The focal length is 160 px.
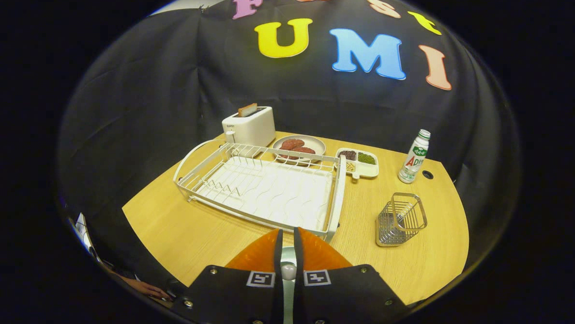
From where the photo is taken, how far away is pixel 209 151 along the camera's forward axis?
0.683 metres

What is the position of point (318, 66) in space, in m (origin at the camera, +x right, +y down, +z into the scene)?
(0.139, -0.513, 0.602)

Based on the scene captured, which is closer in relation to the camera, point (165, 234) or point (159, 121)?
point (165, 234)

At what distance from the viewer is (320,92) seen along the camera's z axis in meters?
0.679

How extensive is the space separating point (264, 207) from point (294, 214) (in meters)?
0.076

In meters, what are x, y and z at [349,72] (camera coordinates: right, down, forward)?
(0.279, -0.470, 0.573)

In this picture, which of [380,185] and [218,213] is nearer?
[218,213]

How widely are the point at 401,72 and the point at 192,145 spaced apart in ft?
4.109

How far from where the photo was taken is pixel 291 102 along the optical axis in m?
0.754

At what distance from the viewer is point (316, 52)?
0.560 m

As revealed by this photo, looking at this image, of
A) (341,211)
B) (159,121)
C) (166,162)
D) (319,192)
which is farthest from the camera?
(166,162)

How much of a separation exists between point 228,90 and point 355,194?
88.8 cm

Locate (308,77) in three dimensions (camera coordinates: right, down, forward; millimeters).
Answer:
(97, -462, 651)

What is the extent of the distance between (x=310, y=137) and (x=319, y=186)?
30.5 cm

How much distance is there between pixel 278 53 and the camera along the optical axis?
609 millimetres

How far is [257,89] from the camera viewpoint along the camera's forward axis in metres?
0.762

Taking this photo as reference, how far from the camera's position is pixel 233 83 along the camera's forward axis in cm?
76.8

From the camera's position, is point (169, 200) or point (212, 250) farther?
point (169, 200)

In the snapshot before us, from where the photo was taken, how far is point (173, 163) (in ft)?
2.551

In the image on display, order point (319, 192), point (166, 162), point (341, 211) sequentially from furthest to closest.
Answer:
point (166, 162)
point (319, 192)
point (341, 211)

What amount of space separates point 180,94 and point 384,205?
3.618 ft

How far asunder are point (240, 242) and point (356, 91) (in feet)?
2.562

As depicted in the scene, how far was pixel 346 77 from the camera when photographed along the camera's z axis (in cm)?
59.4
